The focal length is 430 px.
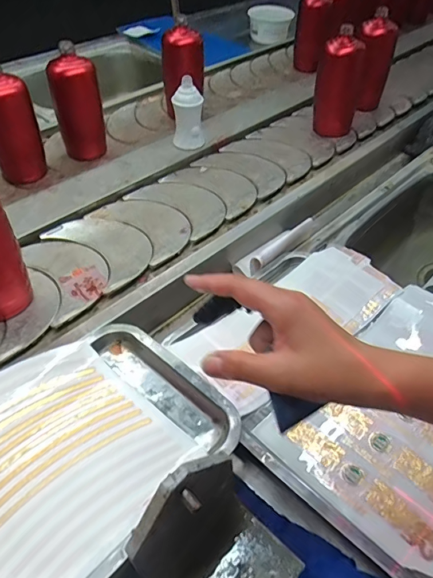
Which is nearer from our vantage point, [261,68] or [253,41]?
[261,68]

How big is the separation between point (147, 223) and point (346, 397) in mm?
461

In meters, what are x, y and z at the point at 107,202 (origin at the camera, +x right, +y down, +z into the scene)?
(-0.182, -0.145, 0.727)

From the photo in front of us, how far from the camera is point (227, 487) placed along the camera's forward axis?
39.3 cm

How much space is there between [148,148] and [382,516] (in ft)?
2.298

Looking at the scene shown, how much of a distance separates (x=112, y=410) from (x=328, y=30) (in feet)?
3.401

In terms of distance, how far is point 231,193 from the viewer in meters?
0.739

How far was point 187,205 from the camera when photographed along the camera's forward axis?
712mm

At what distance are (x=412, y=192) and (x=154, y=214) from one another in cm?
54.8

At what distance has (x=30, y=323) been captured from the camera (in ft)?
1.751

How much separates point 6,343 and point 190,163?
474 mm

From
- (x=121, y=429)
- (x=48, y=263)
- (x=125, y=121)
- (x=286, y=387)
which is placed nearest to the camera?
(x=286, y=387)

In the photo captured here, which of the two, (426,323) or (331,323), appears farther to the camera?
(426,323)

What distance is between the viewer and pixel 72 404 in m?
0.425

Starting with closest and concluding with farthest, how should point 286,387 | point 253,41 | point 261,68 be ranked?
point 286,387 < point 261,68 < point 253,41

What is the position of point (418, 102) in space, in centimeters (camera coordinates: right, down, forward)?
(48.5, -44.6, 104.1)

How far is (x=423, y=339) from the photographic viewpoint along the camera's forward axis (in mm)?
516

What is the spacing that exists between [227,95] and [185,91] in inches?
13.15

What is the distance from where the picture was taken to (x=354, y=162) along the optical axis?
790 millimetres

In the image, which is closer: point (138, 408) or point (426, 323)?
point (138, 408)

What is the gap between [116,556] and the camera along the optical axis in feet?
1.048

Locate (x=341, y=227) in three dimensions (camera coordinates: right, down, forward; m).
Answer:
(0.202, -0.098, 0.698)

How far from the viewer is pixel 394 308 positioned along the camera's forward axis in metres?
0.551
